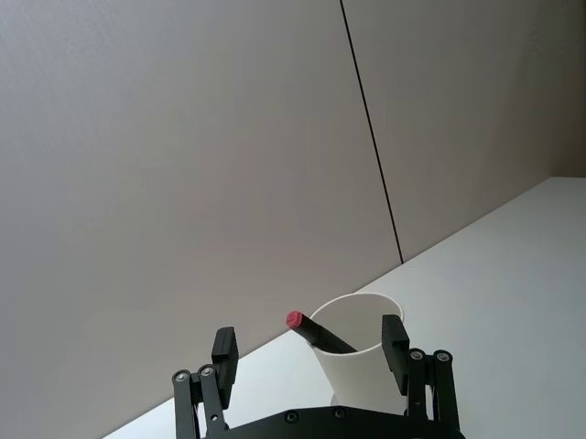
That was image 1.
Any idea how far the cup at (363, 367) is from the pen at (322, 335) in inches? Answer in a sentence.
My estimate is 1.6 inches.
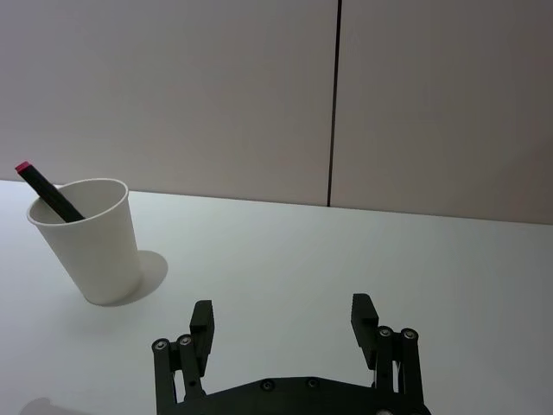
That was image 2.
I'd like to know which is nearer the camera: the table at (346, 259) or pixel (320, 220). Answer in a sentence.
I'd say the table at (346, 259).
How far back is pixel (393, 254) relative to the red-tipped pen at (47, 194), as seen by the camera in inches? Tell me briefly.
Around 3.8 inches, I think.
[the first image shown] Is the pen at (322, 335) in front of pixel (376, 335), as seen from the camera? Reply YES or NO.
YES.
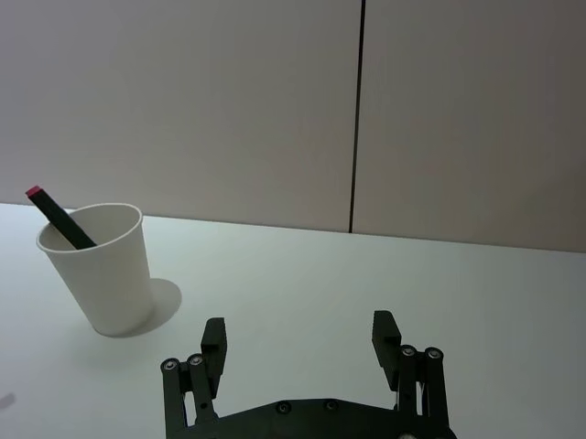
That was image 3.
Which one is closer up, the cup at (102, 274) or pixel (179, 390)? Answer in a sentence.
The nearer one is pixel (179, 390).
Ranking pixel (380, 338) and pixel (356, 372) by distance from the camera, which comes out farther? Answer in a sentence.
Pixel (356, 372) is farther.
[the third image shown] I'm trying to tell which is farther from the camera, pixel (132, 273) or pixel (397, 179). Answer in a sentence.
My answer is pixel (397, 179).
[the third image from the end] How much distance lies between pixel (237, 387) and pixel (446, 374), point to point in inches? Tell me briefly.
~13.7 inches
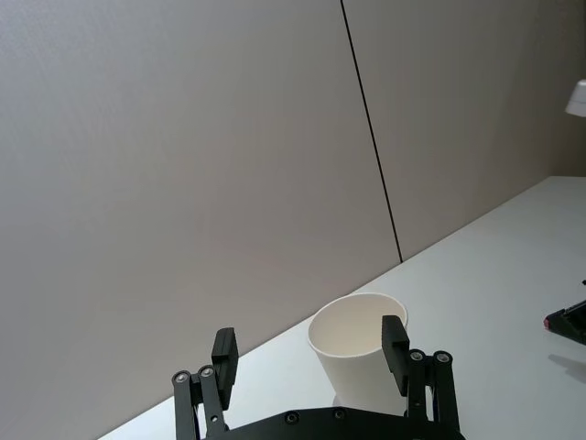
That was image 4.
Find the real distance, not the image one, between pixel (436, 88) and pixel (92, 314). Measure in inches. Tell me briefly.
Somewhere around 23.2 inches.
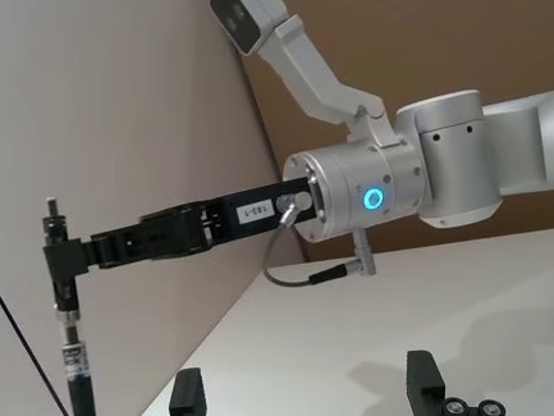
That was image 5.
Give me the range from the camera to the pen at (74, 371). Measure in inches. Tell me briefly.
9.8 inches.
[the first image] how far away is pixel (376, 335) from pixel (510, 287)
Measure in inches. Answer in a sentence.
My estimate is 9.6 inches.
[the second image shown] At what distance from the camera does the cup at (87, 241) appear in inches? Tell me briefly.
12.1 inches.
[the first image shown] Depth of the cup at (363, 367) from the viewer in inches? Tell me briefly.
11.0 inches.
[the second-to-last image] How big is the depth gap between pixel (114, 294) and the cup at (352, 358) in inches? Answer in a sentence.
It's 5.2 inches deeper.
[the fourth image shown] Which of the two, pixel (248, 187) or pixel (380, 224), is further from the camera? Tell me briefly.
pixel (380, 224)
